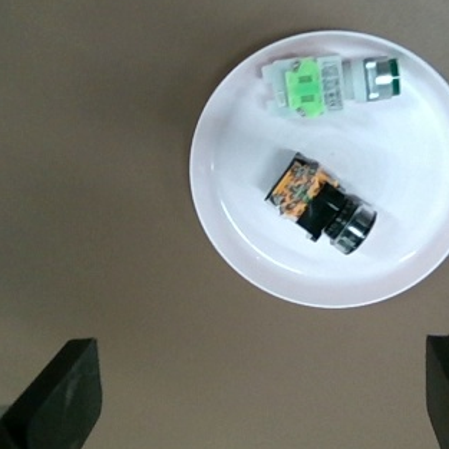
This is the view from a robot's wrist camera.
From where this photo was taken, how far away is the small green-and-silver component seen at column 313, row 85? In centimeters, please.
Maybe 33.4 centimeters.
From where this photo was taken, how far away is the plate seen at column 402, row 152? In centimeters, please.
Maybe 36.4 centimeters.
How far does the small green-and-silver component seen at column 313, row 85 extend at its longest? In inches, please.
Estimated 3.0 inches.
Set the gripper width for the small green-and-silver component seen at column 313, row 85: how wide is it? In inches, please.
Best guess: 1.3 inches.
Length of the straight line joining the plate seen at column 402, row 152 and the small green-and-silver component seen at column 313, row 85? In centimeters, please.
I get 7.8 centimeters.
